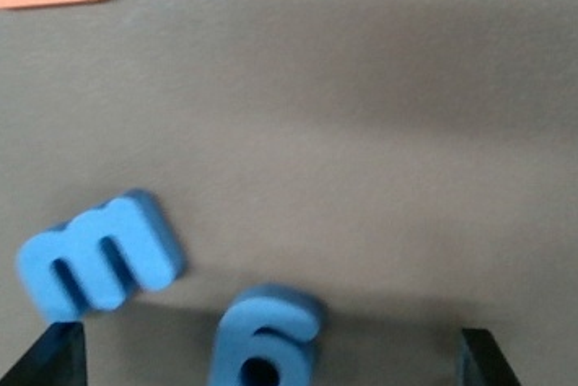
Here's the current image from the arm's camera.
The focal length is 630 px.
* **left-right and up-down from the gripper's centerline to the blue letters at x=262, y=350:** 0.001 meters left, then 0.009 meters up.
